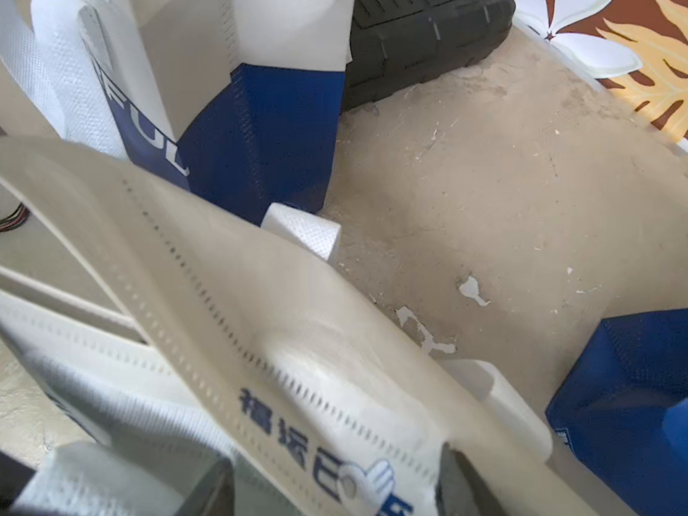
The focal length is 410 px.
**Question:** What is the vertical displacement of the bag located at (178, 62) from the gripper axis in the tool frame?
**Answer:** The bag located at (178, 62) is 0.073 m up.

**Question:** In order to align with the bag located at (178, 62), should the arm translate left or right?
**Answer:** It's left for the bag located at (178, 62).

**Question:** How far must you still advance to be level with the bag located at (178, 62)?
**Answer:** 0.131 m forward.

